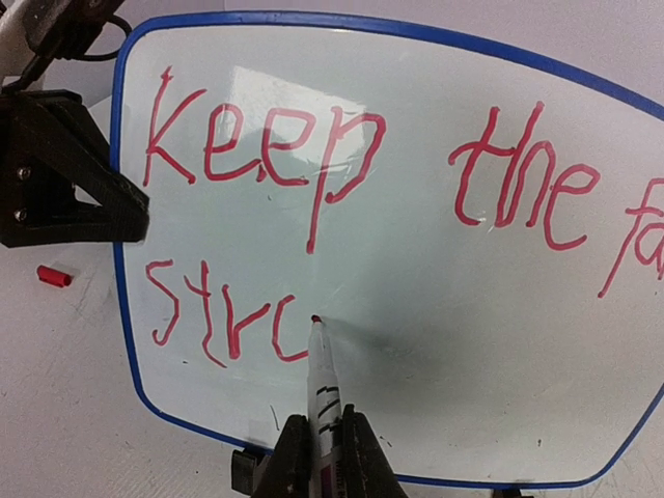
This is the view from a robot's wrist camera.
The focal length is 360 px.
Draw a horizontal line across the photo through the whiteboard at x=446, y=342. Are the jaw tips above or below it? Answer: below
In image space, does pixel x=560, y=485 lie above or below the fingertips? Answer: below
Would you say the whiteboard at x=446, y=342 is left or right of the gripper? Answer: right
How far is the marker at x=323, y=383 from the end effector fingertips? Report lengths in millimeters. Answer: 16
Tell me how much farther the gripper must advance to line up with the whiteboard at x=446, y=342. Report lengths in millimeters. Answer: 43
